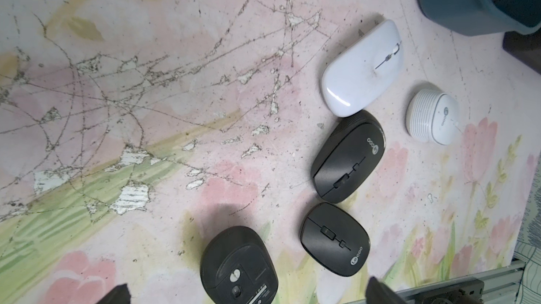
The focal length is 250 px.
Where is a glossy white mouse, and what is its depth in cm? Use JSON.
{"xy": [361, 67], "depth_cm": 23.3}
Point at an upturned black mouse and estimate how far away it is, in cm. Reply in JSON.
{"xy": [238, 276], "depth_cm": 20.2}
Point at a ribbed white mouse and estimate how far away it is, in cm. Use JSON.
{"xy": [432, 115], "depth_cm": 28.4}
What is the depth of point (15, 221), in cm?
16.1
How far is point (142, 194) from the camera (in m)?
0.191
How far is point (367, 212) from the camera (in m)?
0.307
